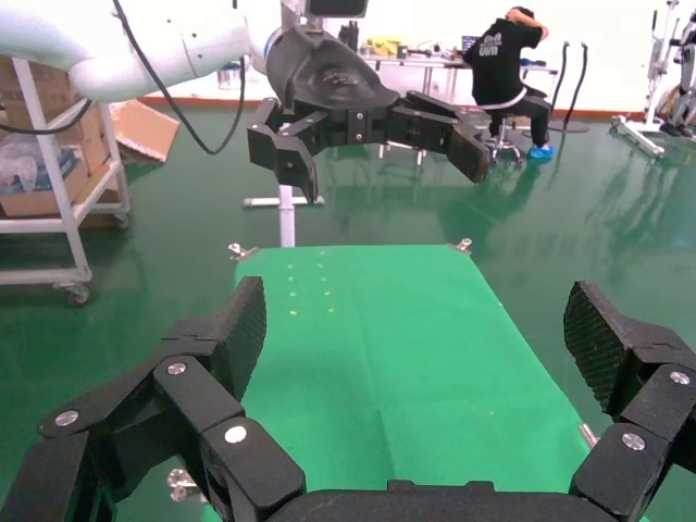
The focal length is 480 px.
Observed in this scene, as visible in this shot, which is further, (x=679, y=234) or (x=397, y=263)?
(x=679, y=234)

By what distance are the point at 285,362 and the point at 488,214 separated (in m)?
2.607

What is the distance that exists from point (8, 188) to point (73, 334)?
656mm

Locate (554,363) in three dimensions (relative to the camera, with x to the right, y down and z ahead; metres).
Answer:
(0.894, 0.446, 1.977)

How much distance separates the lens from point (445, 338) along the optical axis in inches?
39.08

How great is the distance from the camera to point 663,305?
2.316 metres

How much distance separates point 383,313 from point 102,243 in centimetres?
223.7

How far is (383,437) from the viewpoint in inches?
30.87

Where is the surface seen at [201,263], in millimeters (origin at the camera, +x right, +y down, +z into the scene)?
(-762, 15, 2572)

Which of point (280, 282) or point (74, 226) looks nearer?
point (280, 282)

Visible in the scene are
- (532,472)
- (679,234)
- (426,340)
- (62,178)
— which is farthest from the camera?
(679,234)

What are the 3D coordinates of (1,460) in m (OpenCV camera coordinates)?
(-1.079, 0.626, 1.567)

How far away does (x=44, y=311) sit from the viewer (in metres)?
2.239

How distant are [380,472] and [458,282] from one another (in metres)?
0.574

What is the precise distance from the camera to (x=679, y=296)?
7.771 feet

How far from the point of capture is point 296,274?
1.252 metres

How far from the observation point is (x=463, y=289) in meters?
1.143

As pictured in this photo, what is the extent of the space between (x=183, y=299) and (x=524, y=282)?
1.761 m

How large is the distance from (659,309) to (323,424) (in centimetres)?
221.4

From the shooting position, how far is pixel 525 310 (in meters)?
2.327

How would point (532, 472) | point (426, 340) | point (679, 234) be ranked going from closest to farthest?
point (532, 472), point (426, 340), point (679, 234)

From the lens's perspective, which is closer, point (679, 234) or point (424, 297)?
point (424, 297)

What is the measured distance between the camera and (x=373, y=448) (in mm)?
764
